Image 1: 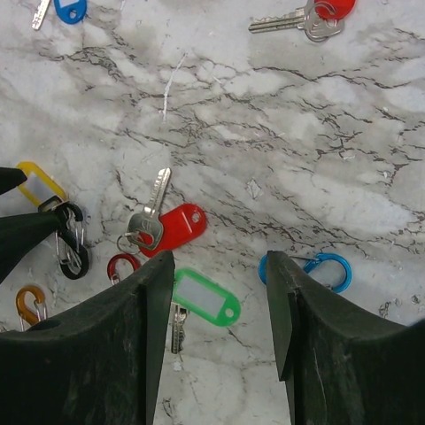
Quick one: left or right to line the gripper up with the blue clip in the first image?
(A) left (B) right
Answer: (B)
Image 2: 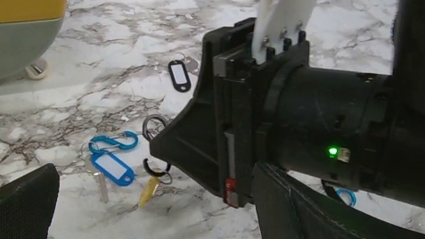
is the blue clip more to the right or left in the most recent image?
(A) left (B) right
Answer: (A)
